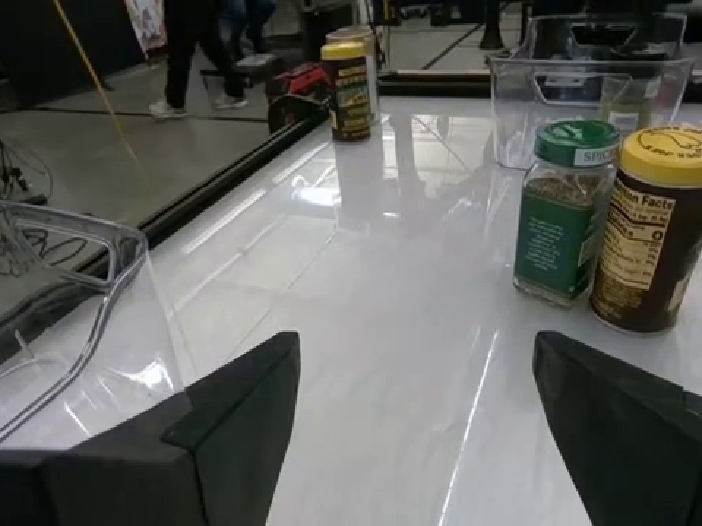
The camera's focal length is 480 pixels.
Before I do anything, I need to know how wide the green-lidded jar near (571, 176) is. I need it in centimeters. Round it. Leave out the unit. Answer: 4
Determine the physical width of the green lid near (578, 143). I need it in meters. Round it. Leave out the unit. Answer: 0.04
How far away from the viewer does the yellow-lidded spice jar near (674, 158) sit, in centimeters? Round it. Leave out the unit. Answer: 22
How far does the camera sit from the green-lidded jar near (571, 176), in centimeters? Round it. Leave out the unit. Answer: 25
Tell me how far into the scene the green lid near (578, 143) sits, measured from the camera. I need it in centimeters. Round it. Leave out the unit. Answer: 24
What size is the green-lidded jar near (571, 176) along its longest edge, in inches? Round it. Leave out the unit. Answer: 4
